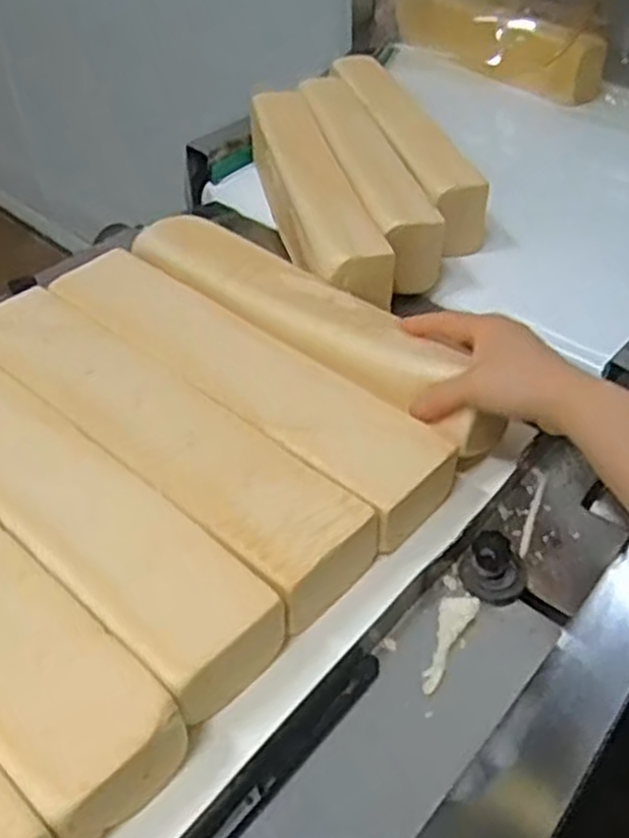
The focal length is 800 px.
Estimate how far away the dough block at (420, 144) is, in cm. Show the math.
Edges: (360, 55), (479, 249)
Real size: about 24.5 cm
Apparent size = sqrt((479 - 360)^2 + (249 - 55)^2) = 228 px
Depth = focal length * real size / apparent size = 800 * 24.5 / 228 = 86.0 cm
